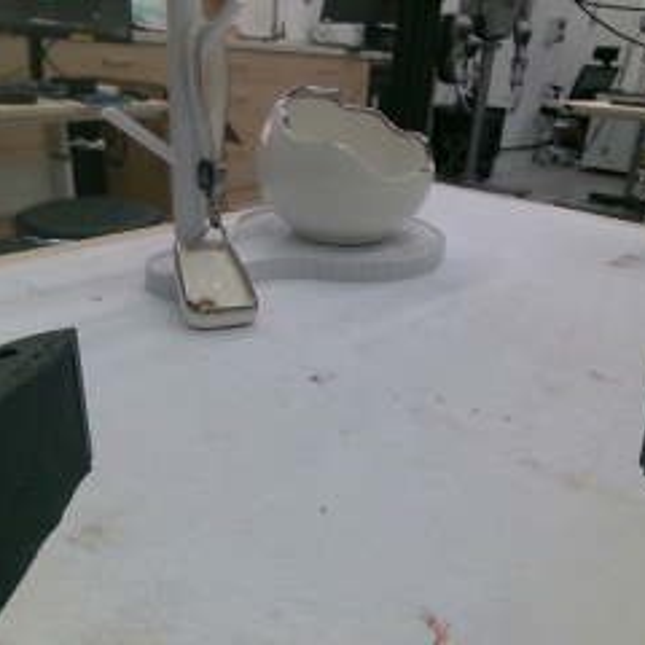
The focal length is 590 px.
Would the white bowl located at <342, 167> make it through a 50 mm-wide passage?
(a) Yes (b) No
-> b
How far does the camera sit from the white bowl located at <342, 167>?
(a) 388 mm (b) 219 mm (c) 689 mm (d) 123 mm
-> a
